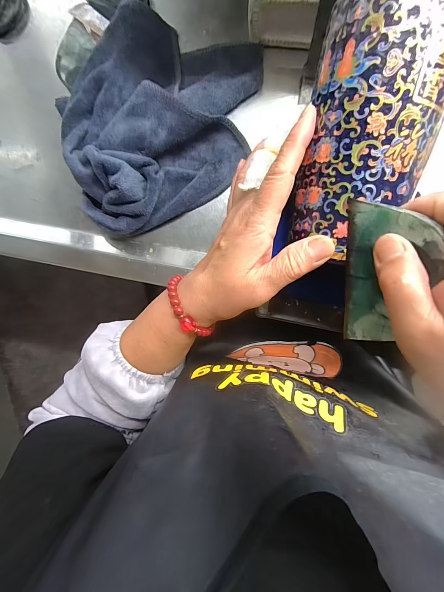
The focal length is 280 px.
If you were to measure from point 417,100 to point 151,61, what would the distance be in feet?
0.843

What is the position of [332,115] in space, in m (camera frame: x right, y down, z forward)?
(0.068, -0.110, 0.181)

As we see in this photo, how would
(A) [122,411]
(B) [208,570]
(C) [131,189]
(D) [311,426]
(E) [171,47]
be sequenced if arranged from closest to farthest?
(B) [208,570] → (D) [311,426] → (A) [122,411] → (C) [131,189] → (E) [171,47]

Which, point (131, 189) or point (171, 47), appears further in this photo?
point (171, 47)

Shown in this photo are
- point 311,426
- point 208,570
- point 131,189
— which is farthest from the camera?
point 131,189

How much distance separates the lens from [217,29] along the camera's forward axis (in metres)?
0.315

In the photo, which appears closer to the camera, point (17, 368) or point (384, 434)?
point (384, 434)

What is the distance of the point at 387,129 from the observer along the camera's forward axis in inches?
6.64

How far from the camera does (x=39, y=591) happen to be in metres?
0.123

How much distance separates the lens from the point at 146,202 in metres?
0.292

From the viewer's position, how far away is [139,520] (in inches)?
5.58

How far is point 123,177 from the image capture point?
275mm

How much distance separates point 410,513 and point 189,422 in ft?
0.440

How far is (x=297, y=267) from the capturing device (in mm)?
191

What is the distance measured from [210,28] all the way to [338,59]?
0.211 m

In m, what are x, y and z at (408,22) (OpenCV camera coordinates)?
(0.097, -0.141, 0.156)

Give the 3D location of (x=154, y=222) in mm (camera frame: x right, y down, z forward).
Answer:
(-73, -78, 313)

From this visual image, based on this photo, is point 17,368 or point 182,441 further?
point 17,368

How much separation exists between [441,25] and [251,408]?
22.7 centimetres

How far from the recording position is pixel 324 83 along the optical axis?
7.28 inches

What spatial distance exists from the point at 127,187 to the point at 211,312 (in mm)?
154

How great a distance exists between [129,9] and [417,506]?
0.447 meters

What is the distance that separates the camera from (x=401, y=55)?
16.0 cm
